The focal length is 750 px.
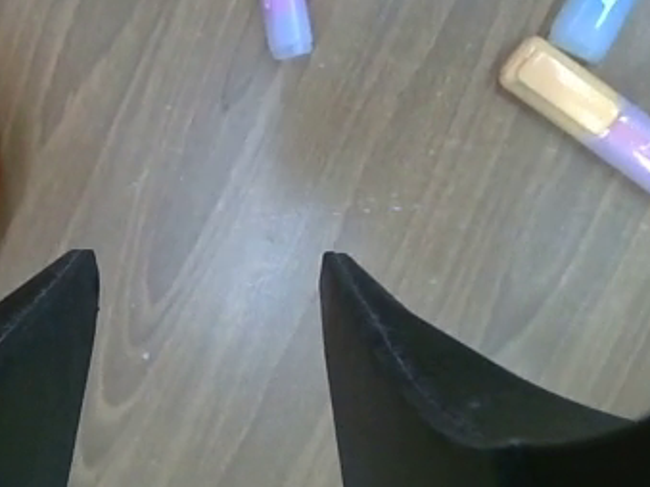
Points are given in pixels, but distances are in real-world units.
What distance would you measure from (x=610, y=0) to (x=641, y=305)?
0.417 ft

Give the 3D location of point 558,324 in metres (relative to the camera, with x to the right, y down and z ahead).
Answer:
(0.099, 0.034, 0.337)

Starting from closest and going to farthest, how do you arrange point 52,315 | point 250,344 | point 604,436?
point 604,436
point 52,315
point 250,344

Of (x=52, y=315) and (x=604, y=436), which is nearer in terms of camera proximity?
(x=604, y=436)

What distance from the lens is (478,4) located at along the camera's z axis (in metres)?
0.310

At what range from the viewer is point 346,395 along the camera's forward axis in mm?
116

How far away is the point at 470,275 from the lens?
0.335 metres

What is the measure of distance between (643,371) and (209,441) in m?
0.194

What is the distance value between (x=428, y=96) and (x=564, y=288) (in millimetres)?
100

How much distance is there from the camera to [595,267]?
331 millimetres

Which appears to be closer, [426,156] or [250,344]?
[426,156]

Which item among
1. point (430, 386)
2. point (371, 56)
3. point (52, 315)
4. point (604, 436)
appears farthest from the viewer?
point (371, 56)

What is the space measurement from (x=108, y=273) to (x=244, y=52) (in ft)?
0.395

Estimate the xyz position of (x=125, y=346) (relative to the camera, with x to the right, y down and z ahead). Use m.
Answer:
(-0.095, 0.048, 0.353)

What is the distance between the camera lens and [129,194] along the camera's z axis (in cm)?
33.6

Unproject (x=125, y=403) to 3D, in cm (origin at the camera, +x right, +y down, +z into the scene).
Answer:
(-9.6, 7.6, 35.9)

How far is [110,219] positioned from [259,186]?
2.84 inches

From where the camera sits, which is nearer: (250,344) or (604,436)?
(604,436)

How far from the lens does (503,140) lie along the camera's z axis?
322 millimetres

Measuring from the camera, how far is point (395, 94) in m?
0.320

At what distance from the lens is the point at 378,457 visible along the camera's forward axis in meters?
0.093

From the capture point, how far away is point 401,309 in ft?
0.376

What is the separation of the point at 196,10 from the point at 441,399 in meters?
0.272
